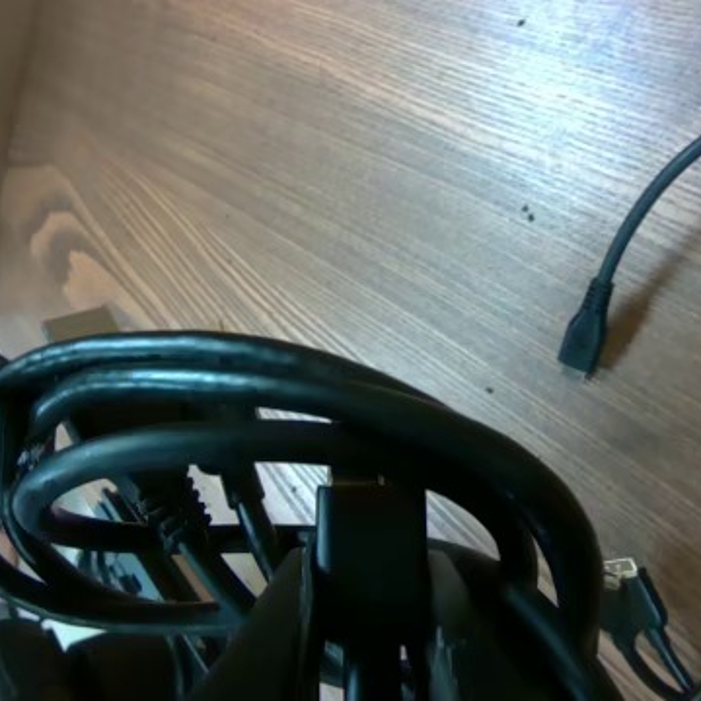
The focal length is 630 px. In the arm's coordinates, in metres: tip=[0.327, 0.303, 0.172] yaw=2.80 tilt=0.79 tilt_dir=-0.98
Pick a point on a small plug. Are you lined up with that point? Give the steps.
Small plug: at (587, 328)
Where the gripper would land, going straight down: (373, 580)
Error right in the picture ≈ -0.034 m (as if seen from straight overhead; perspective puts the point's pixel right of the landing spot)
Error up in the picture ≈ 0.045 m
Picture right, in the arm's axes = (cos(yaw), sin(yaw)) = (cos(2.80), sin(2.80)) = (-0.942, 0.335)
Picture up, in the arm's axes = (-sin(yaw), cos(yaw)) = (-0.335, -0.942)
Move = error right × picture right + error up × picture up = -0.034 × (-0.942, 0.335) + 0.045 × (-0.335, -0.942) = (0.017, -0.054) m
New position = tip + move = (0.327, 0.303) + (0.017, -0.054) = (0.344, 0.249) m
Length of the move = √(0.017² + (-0.054)²) = 0.057 m
Lined up (within 0.02 m)? 0.057 ≥ 0.02, so no
